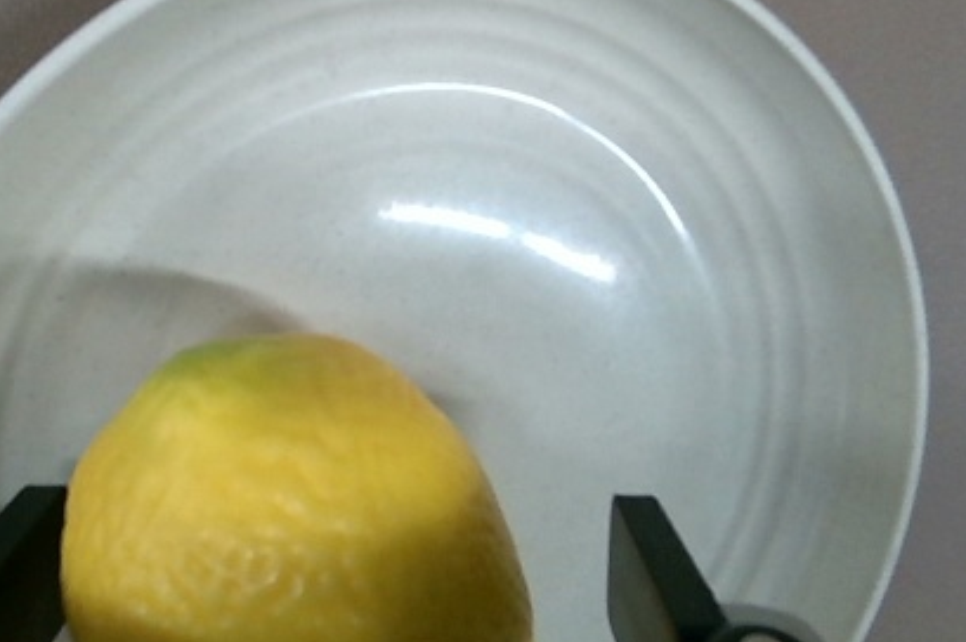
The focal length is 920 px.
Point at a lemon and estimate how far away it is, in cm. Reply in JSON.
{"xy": [289, 558], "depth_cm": 11.1}
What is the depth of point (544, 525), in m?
0.183
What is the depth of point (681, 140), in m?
0.173
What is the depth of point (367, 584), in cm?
11.2
